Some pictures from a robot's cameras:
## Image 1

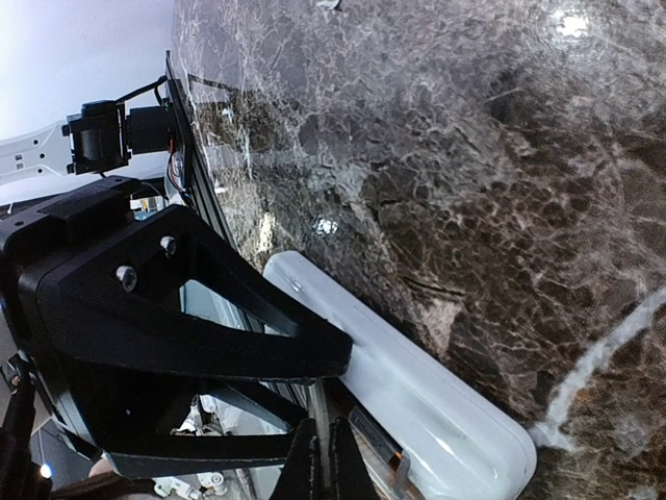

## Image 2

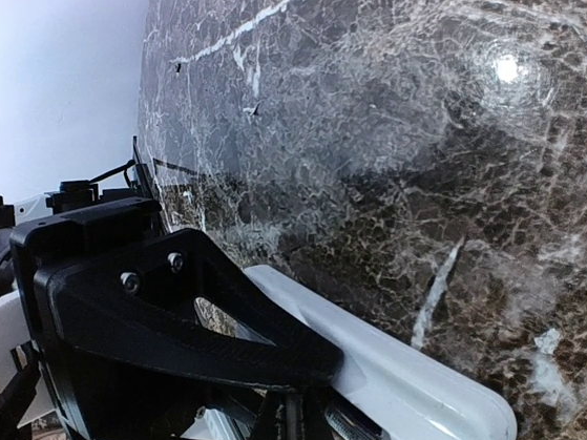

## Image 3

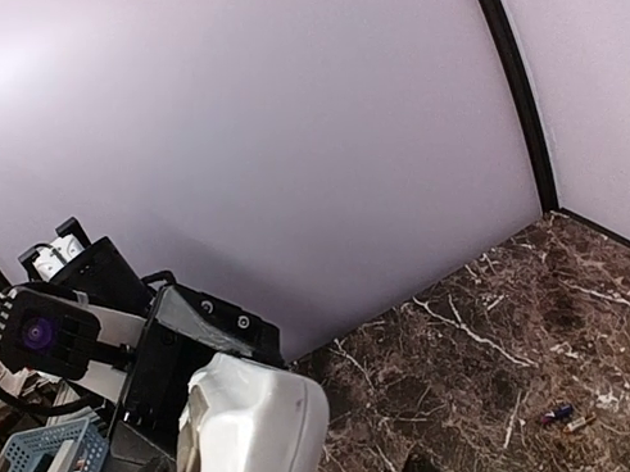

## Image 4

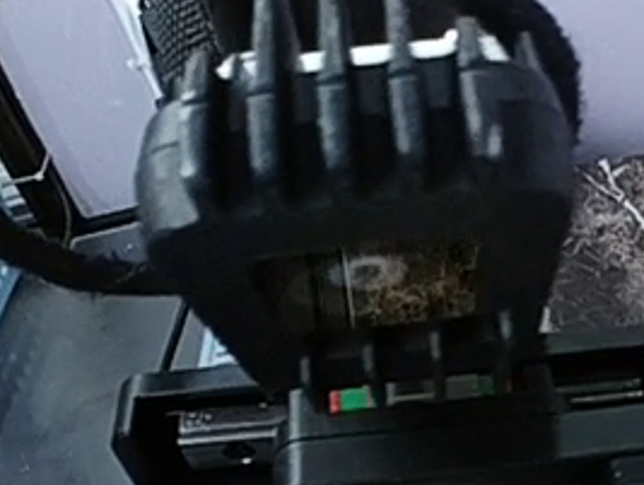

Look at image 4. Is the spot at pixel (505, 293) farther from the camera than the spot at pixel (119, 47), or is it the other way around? the spot at pixel (119, 47)
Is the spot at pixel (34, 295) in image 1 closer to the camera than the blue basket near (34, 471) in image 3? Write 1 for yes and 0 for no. 1
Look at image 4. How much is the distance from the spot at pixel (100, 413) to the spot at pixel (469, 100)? 22.3 inches
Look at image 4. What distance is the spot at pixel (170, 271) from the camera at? 3.1 inches
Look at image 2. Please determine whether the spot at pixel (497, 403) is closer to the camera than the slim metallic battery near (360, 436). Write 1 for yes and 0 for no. 1
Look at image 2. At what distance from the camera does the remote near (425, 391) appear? 3.1 inches
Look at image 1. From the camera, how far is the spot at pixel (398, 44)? 3.2 inches
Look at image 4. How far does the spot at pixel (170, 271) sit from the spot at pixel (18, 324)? 26.0 inches
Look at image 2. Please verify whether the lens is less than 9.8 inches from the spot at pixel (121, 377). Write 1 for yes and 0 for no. 1
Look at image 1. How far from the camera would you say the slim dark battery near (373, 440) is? 3.7 inches
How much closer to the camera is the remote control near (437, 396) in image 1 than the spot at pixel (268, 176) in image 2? 3.2 inches
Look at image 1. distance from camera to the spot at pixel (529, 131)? 2.3 inches
